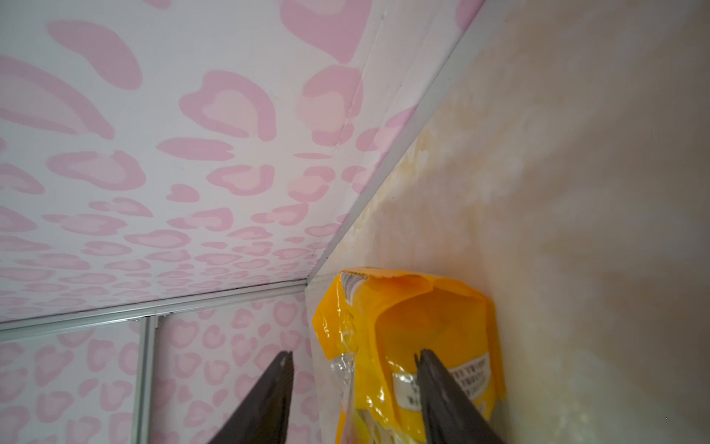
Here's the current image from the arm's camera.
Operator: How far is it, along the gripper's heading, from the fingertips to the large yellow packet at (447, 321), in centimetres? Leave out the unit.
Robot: 2.1
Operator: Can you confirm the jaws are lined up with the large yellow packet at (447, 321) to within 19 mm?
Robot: no
